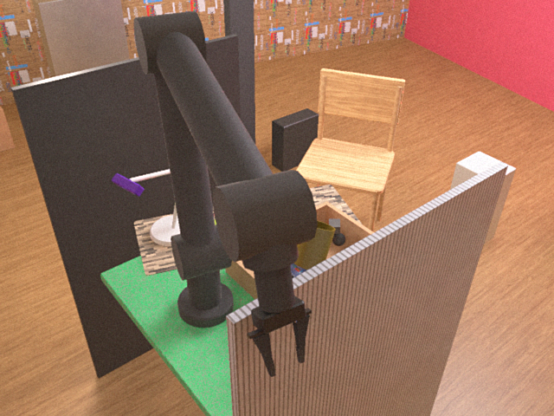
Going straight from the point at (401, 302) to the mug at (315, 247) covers 0.28m.
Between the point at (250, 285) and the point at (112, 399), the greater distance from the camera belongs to the point at (112, 399).
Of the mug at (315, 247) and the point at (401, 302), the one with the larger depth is the mug at (315, 247).
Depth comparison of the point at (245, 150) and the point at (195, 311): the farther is the point at (195, 311).
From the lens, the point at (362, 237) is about 1.55m away.
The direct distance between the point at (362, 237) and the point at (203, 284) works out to 0.51m.
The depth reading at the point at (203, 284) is 1.28m.
